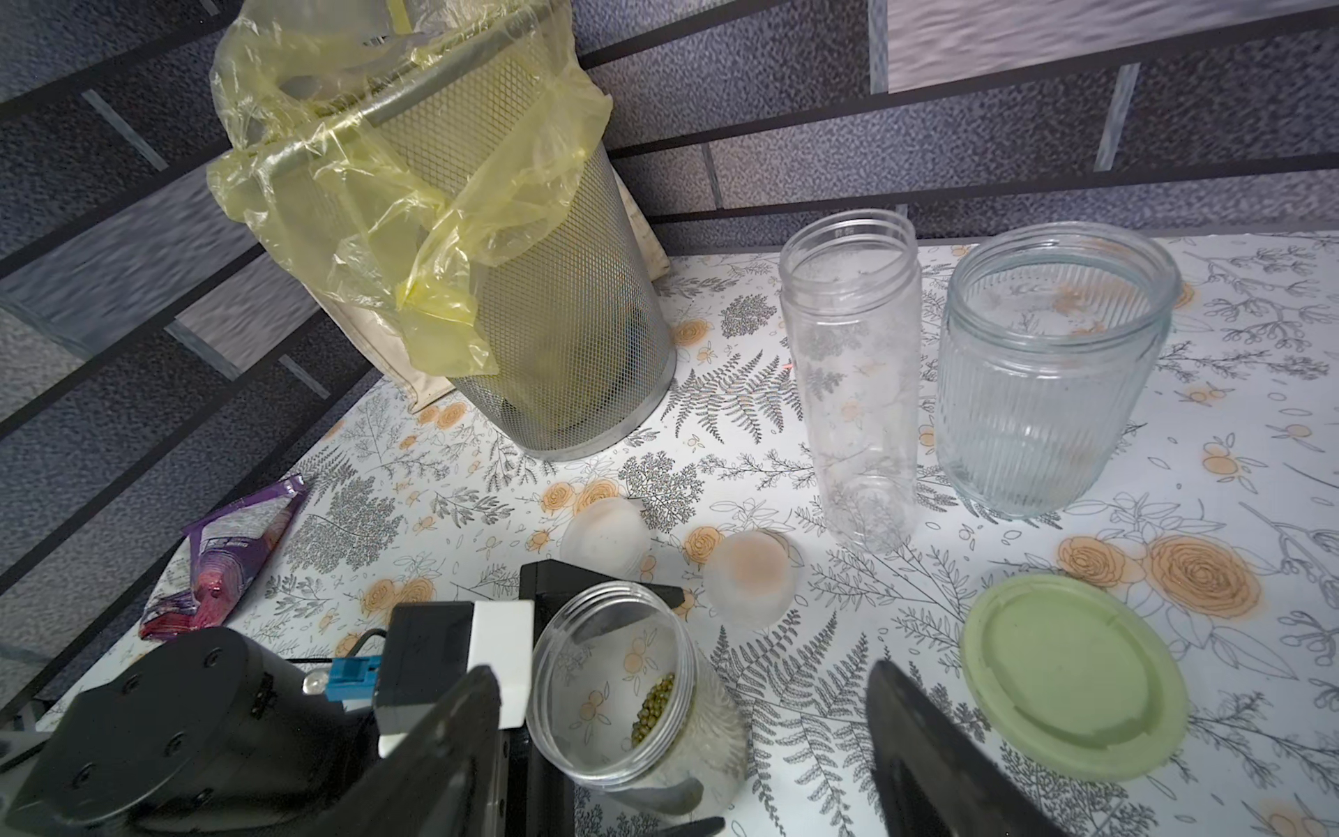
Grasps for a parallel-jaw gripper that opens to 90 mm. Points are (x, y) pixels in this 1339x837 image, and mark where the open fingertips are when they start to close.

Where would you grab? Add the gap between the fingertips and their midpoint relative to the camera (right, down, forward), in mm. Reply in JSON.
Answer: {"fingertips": [[964, 603], [1181, 767]], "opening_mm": 90, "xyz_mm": [181, 111, 222]}

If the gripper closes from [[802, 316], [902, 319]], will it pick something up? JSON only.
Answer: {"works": false, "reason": "too_narrow"}

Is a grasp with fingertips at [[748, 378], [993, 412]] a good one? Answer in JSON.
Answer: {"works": false, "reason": "misses"}

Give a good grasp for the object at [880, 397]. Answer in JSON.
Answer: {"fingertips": [[762, 329], [949, 299]]}

